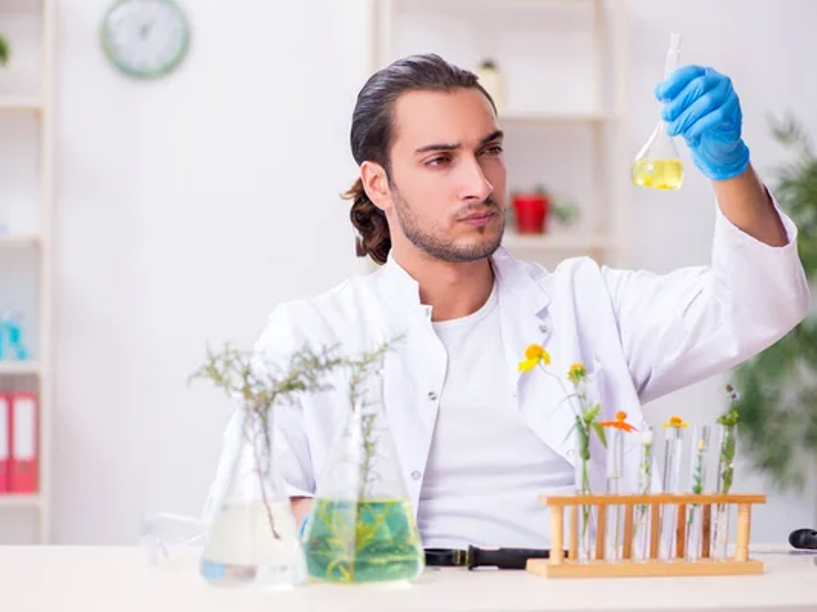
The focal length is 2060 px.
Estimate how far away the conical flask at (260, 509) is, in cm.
217.4
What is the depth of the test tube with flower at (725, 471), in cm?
234.7
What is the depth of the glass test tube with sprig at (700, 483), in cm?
234.0
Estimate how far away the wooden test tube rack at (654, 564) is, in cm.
231.0
